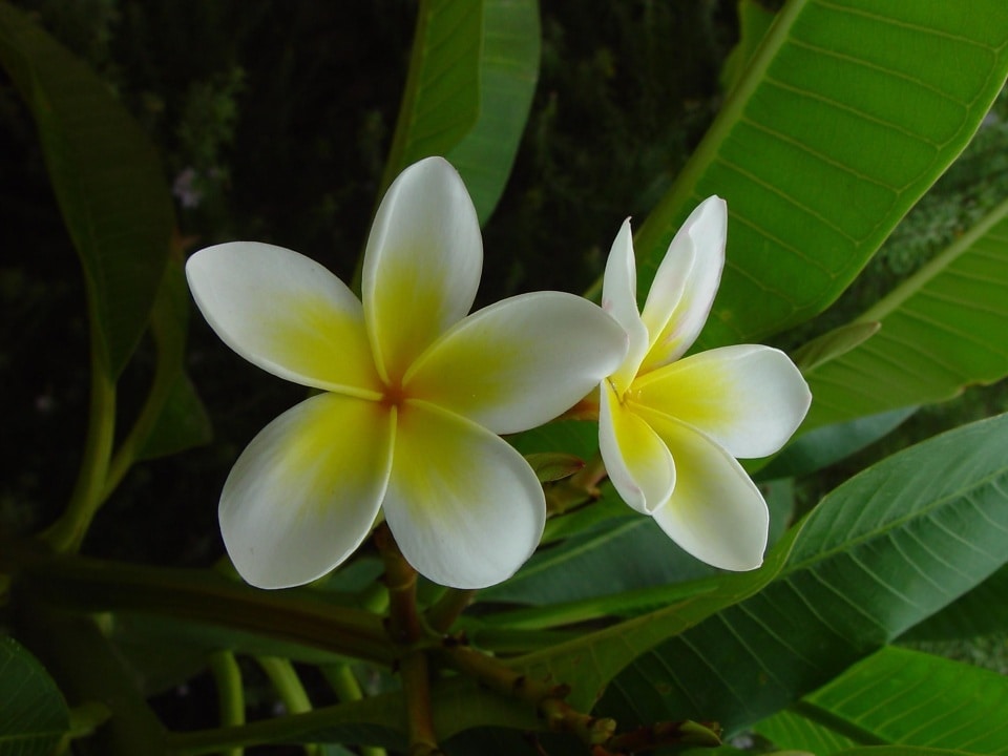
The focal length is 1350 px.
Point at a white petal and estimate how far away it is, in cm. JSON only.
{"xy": [419, 263], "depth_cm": 21.8}
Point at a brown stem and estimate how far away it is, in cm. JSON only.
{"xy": [530, 694], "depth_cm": 25.4}
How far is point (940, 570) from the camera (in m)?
0.281
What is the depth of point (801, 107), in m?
0.277
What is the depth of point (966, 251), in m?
0.317
